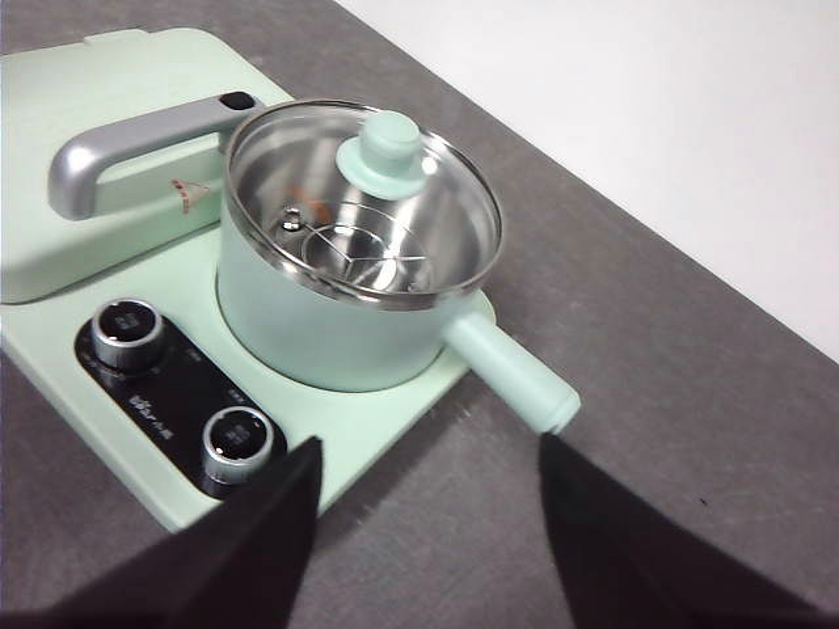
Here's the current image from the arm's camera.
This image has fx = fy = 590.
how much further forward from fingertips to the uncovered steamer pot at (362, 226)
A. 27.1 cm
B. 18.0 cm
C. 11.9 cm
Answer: A
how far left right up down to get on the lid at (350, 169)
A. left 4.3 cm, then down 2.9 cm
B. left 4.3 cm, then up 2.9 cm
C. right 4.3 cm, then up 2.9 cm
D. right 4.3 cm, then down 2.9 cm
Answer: B
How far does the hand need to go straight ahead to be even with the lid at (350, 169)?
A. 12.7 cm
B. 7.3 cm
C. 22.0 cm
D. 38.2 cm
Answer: C
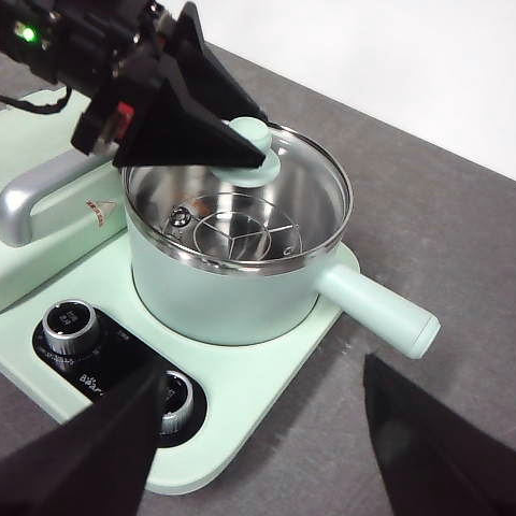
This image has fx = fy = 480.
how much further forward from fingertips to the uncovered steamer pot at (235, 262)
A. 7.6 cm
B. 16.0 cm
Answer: B
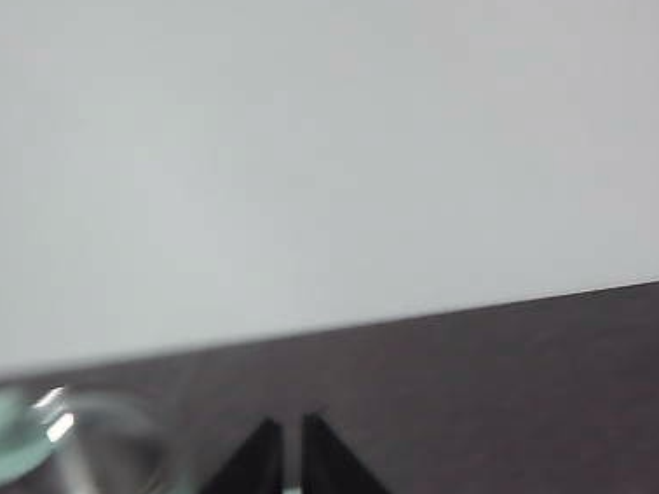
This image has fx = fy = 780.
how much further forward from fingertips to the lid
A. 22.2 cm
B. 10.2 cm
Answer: A
